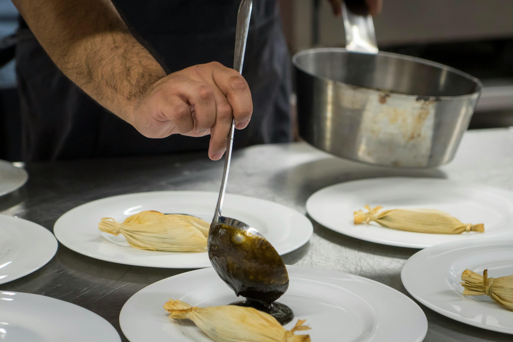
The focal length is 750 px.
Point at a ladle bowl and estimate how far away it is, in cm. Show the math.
Location: (246, 260)
Edges: (212, 222), (279, 297)
Span in pixels = √((279 − 212)² + (297 − 222)²) = 101 px
True span ≈ 8.1 cm
Depth = focal length × true span / span in pixels = 750 × 8.1 / 101 = 60.1 cm
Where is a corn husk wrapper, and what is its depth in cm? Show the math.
Location: (416, 220)
Edges: (353, 214), (484, 227)
Span in pixels = √((484 − 353)² + (227 − 214)²) = 132 px
True span ≈ 13.2 cm
Depth = focal length × true span / span in pixels = 750 × 13.2 / 132 = 75.0 cm
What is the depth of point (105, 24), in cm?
84.3
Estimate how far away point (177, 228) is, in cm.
69.8
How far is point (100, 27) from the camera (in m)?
0.84
